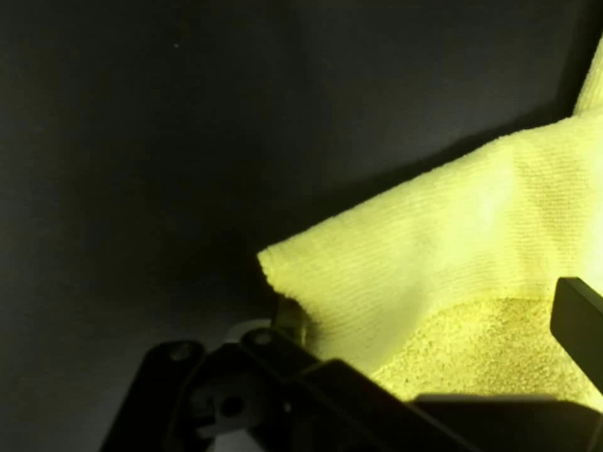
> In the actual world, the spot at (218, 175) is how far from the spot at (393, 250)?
6.2 centimetres
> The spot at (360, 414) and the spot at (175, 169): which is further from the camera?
the spot at (175, 169)
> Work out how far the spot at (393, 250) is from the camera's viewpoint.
15.0 centimetres
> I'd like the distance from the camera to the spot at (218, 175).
15.2 centimetres
